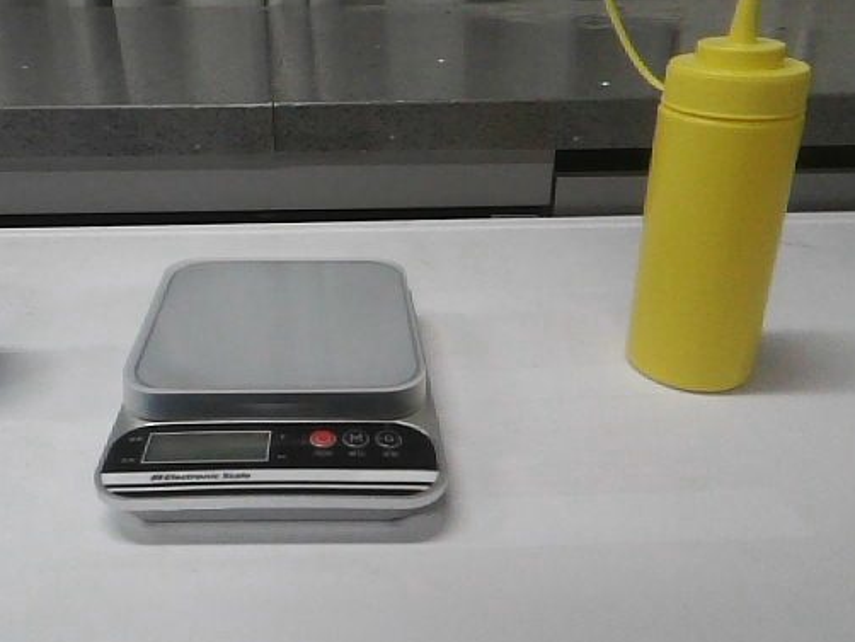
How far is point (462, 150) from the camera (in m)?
0.649
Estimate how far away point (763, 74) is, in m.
0.379
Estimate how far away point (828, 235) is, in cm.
61.6
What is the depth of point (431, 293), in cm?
54.5
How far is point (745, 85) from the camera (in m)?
0.375
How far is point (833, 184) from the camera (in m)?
0.668
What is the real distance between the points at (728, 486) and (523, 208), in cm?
34.1
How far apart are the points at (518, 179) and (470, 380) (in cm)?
26.4
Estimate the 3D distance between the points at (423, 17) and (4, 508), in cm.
104.2
